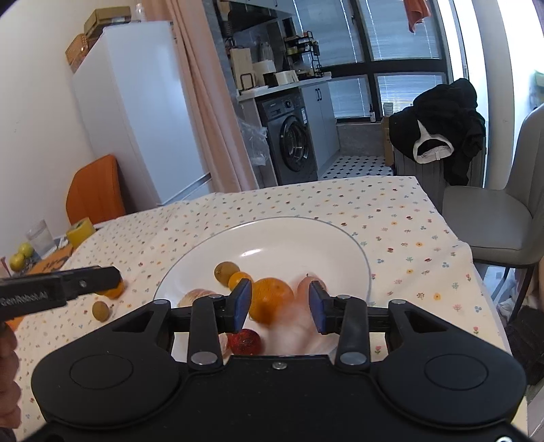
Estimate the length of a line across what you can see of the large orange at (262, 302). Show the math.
True size: about 4.1 cm
Endpoints: (250, 316), (283, 281)
Size in pixels = sqrt((283 - 250)^2 + (316 - 281)^2) = 48 px
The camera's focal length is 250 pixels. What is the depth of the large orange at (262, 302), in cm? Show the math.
Depth = focal length * true size / size in pixels = 250 * 4.1 / 48 = 21.4 cm
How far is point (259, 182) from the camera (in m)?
1.610
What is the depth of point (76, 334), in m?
0.238
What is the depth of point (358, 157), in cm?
254.9
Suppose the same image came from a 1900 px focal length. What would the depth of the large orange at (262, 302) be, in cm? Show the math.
Depth = focal length * true size / size in pixels = 1900 * 4.1 / 48 = 162.3 cm
